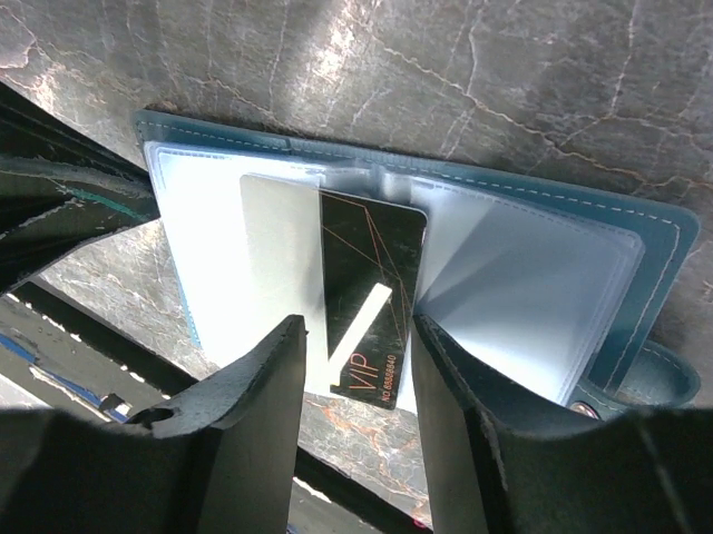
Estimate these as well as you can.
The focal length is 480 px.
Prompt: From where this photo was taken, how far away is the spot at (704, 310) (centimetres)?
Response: 11.7 centimetres

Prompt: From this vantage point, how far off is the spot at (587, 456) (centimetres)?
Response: 3.9 centimetres

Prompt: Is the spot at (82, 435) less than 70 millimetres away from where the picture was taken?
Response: yes

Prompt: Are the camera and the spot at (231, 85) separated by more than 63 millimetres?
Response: yes

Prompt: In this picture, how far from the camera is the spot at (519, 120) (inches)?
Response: 4.3 inches

